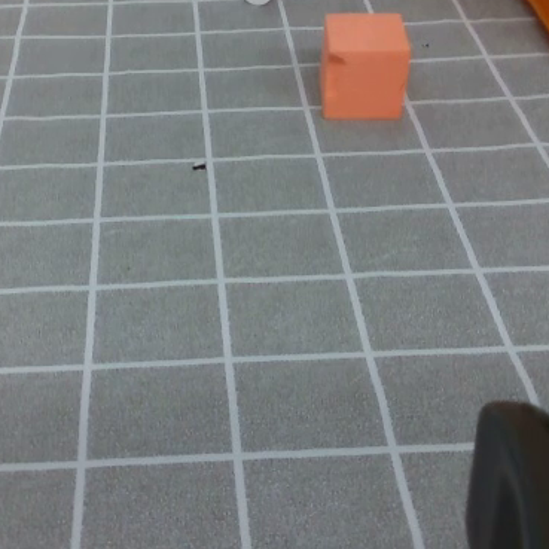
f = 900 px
1. teleop here, will the orange cube at (x=366, y=49) fit between the pads at 0.02 metres open?
(A) No (B) Yes
A
